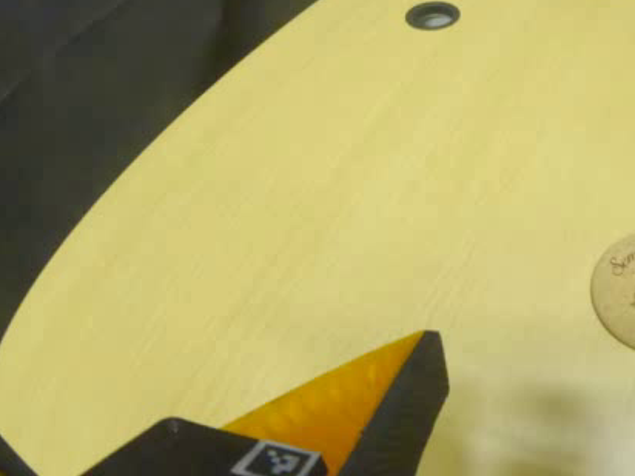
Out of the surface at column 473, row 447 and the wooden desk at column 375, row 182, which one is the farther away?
The wooden desk at column 375, row 182 is farther.
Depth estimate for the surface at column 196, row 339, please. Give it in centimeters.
Around 35.4 cm.
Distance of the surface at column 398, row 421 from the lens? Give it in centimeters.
Depth: 11.9 cm.
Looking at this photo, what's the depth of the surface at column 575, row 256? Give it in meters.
Looks like 0.299 m.
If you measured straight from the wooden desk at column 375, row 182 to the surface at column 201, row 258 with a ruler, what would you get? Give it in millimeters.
I get 158 mm.
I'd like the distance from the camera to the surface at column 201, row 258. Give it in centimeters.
38.9 cm from the camera.
